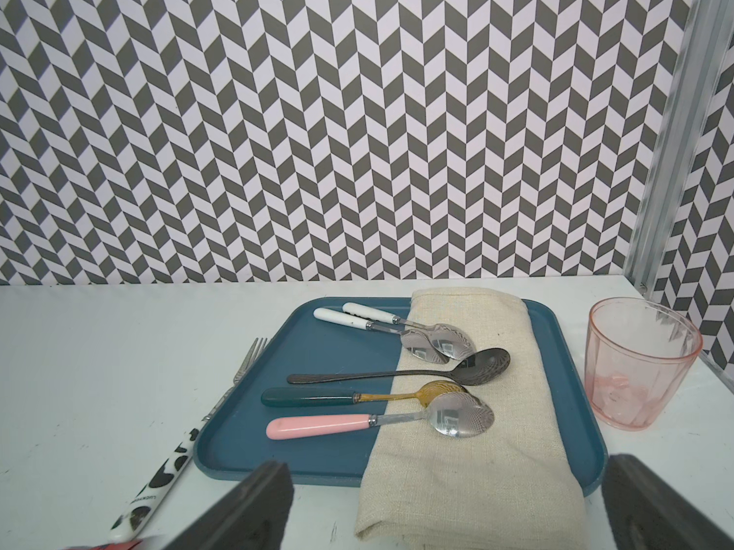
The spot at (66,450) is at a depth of 31 cm.
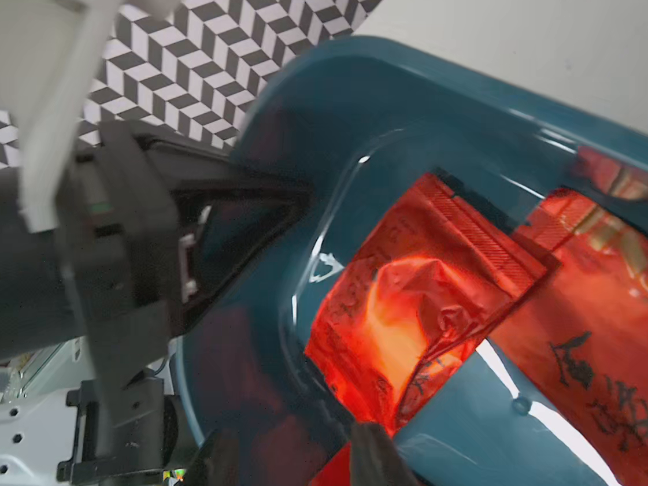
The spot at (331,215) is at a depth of 19 cm.
